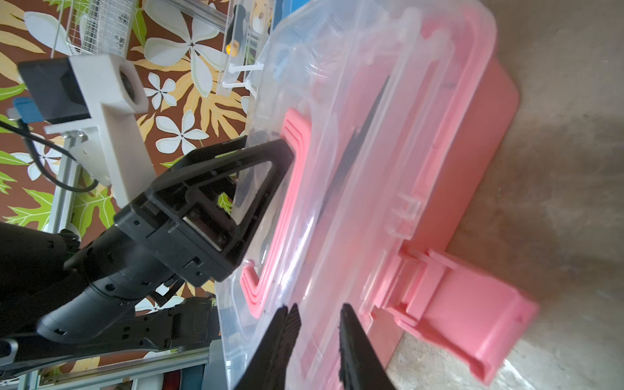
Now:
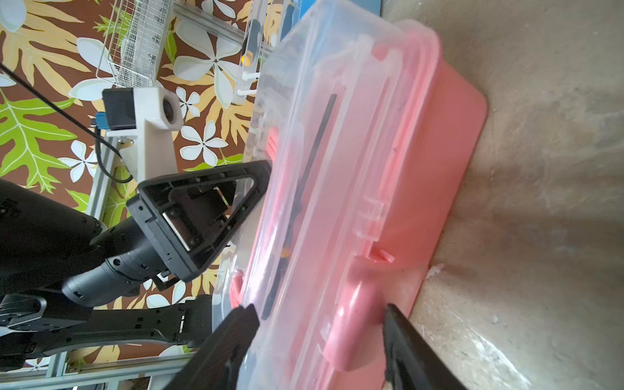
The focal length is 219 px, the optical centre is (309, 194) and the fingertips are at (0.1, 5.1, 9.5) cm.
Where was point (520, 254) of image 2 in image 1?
[527, 270]
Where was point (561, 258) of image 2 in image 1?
[566, 277]
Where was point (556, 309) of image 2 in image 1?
[561, 323]
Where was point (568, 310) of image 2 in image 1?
[571, 324]
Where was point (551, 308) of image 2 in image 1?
[555, 322]
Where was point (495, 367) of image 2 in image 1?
[500, 373]
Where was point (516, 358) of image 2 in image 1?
[522, 366]
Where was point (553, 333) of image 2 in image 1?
[557, 345]
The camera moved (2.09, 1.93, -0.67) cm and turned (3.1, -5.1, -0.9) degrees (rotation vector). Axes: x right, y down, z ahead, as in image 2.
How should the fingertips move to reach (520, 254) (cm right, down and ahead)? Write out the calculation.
In image 1: (527, 270)
Lens distortion: small
With the camera's turn undone = (527, 270) rotated by (-3.1, 5.1, 0.9) degrees = (574, 296)
Shift in x = 574 - 520 = 54 px
Pixels from centre = 574 - 309 = 265 px
Depth = (focal length × move right - pixels from centre × move ahead) / shift = (219 × 2.09 - 265 × (-0.67)) / 54 = (457.71 - (-177.55)) / 54 = 635.26 / 54 = 11.8 cm
Right of the camera ≈ 11.4 cm
Down from the camera ≈ 3.0 cm
Offset = (right, down, depth) - fingertips = (11.4, 3.0, 11.8) - (0.1, 5.1, 9.5) = (11.3, -2.1, 2.3) cm
Would closing now pinch that exact spot? no
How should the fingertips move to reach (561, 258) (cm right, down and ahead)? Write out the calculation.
In image 1: (566, 277)
Lens distortion: small
With the camera's turn undone = (566, 277) rotated by (-3.1, 5.1, 0.9) degrees = (624, 307)
Shift in x = 624 - 561 = 63 px
Pixels from centre = 624 - 309 = 315 px
Depth = (focal length × move right - pixels from centre × move ahead) / shift = (219 × 2.09 - 315 × (-0.67)) / 63 = (457.71 - (-211.05)) / 63 = 668.76 / 63 = 10.6 cm
Right of the camera ≈ 12.2 cm
Down from the camera ≈ 2.9 cm
Offset = (right, down, depth) - fingertips = (12.2, 2.9, 10.6) - (0.1, 5.1, 9.5) = (12.1, -2.2, 1.1) cm
Would closing now pinch that exact spot? no
